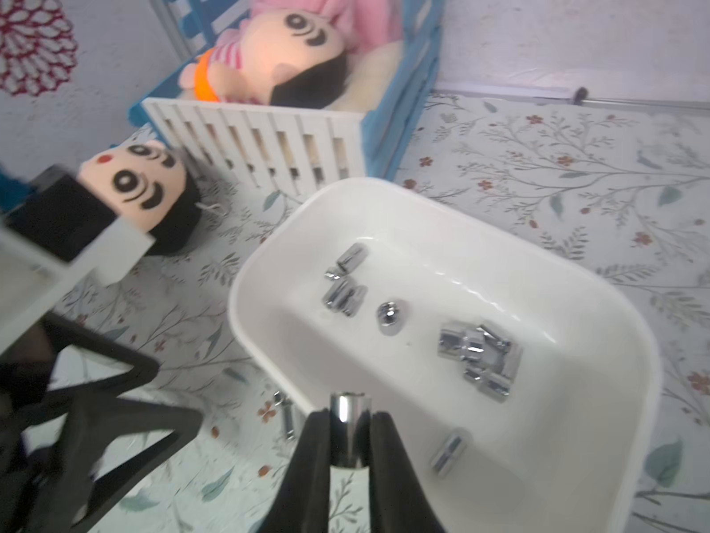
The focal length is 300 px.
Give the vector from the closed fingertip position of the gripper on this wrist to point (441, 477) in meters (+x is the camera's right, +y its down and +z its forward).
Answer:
(0.058, 0.079, 0.101)

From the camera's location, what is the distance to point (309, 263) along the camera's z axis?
0.285m

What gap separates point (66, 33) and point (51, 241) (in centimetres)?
59.1

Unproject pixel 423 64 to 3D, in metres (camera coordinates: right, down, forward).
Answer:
(0.086, -0.238, 0.374)

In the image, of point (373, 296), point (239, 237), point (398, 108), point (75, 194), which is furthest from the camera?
point (239, 237)

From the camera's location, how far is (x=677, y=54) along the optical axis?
35.9 centimetres

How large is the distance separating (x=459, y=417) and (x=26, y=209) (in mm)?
258

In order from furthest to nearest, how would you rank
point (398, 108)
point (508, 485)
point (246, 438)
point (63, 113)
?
1. point (63, 113)
2. point (398, 108)
3. point (246, 438)
4. point (508, 485)

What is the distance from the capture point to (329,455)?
0.080 meters

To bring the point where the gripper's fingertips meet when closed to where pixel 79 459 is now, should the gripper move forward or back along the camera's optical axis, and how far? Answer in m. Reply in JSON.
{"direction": "forward", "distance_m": 0.030}

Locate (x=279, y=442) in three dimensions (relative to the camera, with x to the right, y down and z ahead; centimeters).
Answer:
(-5.6, 12.2, 22.3)

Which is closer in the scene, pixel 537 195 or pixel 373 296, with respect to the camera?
pixel 373 296

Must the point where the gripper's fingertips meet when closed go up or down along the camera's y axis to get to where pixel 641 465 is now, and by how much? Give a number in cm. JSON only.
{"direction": "down", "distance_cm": 3.3}

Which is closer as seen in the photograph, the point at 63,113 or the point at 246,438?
the point at 246,438

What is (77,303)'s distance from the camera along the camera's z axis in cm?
32.5

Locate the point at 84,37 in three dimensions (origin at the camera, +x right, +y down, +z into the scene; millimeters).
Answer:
(-458, -361, 484)

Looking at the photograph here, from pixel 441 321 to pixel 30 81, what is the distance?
68.1cm

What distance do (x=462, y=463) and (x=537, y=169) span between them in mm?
286

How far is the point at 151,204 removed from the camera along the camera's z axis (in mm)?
282

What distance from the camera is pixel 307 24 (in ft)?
0.950

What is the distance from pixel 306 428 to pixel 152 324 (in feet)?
0.934

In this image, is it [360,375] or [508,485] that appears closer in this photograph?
[508,485]

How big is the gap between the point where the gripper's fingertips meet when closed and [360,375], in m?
0.145

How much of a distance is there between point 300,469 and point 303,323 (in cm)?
20.2

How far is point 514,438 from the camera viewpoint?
20.2 cm

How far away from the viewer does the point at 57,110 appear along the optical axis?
0.477 m

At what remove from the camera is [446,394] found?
0.222 metres
